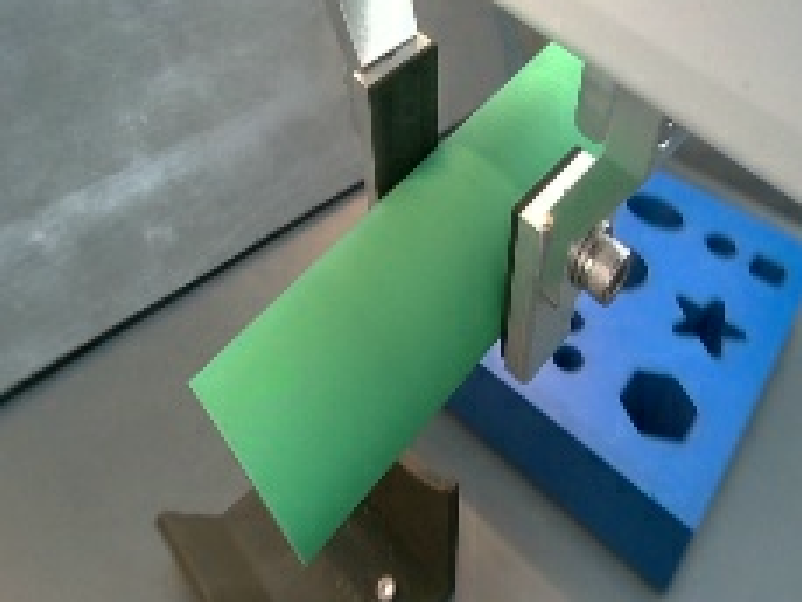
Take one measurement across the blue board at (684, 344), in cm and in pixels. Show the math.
Real size ≈ 23.4 cm
Edges: (554, 495), (781, 233)
Apparent size = √((781 − 554)² + (495 − 233)²) = 347 px
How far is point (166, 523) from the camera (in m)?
0.282
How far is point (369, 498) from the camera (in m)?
0.327
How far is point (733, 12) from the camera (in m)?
0.060
